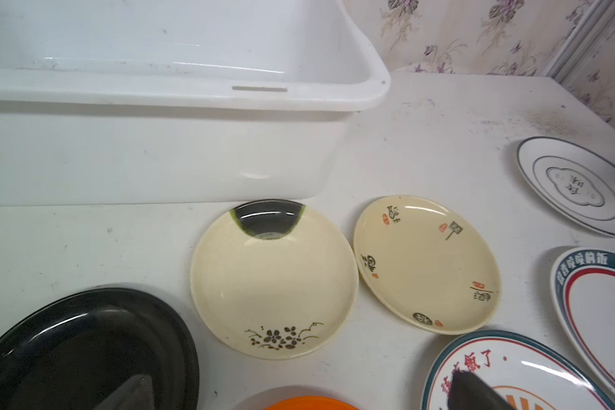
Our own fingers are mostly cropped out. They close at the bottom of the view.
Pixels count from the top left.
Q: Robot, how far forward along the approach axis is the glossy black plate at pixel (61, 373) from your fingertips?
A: Estimated 88 mm.
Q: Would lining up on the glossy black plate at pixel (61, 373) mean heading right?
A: no
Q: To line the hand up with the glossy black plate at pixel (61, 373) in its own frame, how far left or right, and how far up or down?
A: Shift 169 mm to the left and 102 mm down.
